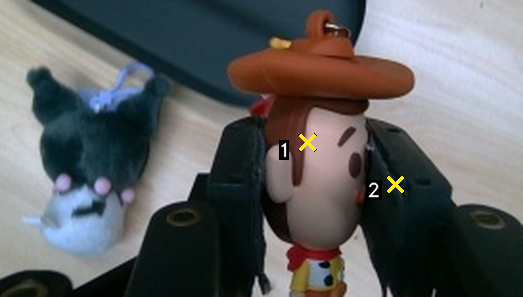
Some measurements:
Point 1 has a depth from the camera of 9 cm.
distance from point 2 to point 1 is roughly 2 cm
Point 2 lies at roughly 8 cm from the camera.
